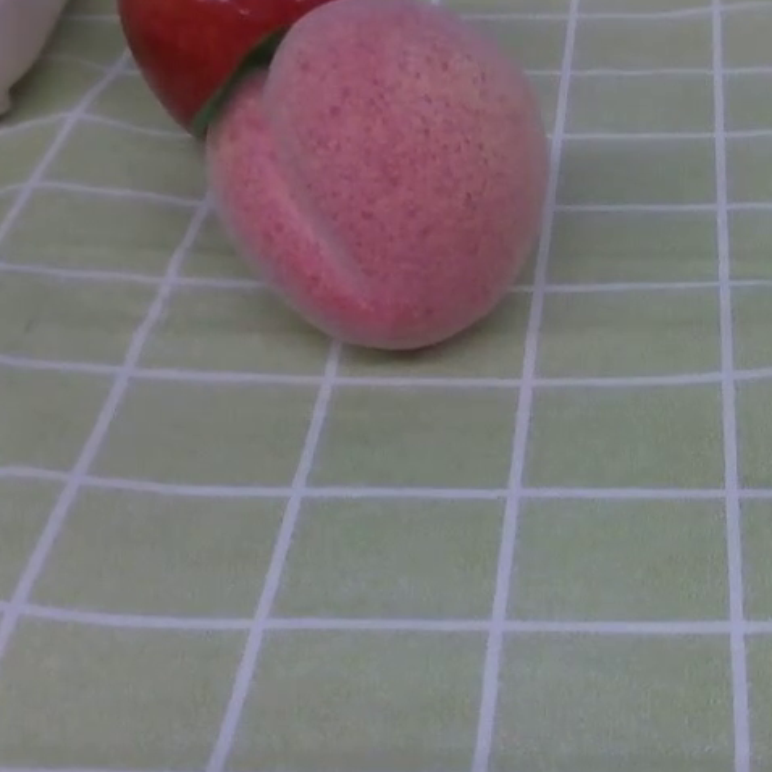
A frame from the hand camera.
[request] For my lab report, what is the width of the peach?
(1) 72 mm (2) 45 mm (3) 115 mm
[reply] 1
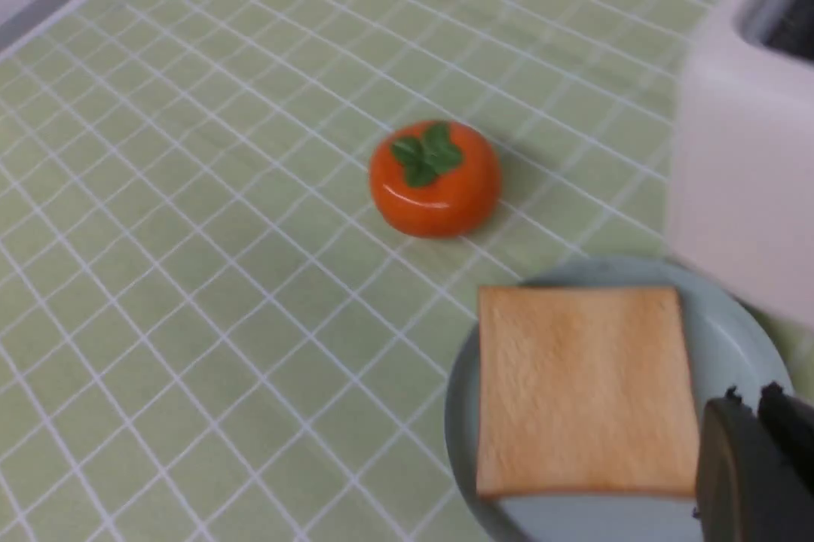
[request] For my lab report, what is the width of the toast located at (589, 424)?
(1) 113 mm (2) 163 mm
[reply] 1
